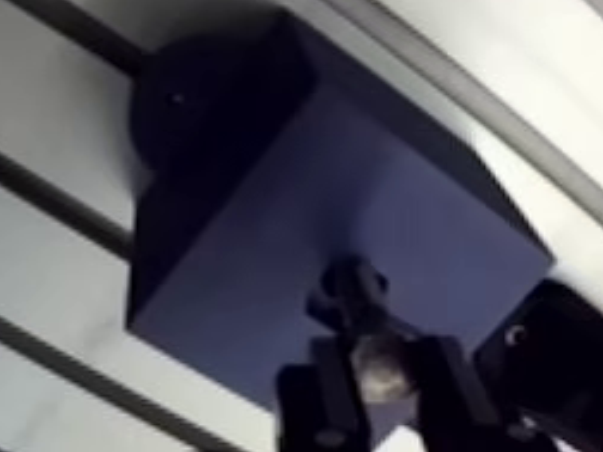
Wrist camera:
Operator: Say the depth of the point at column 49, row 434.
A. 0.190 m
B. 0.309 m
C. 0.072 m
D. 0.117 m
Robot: B. 0.309 m
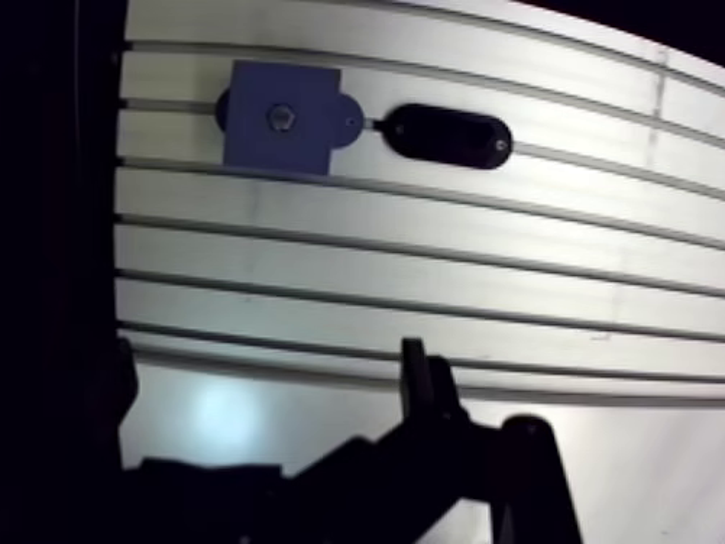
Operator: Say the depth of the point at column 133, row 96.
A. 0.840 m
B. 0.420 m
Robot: B. 0.420 m
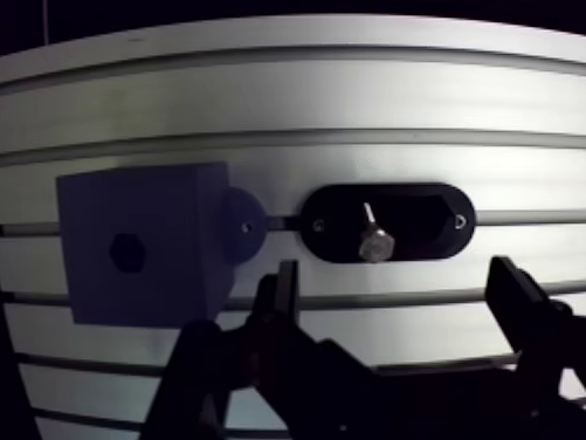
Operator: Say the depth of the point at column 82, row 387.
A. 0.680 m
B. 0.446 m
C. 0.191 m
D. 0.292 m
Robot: D. 0.292 m
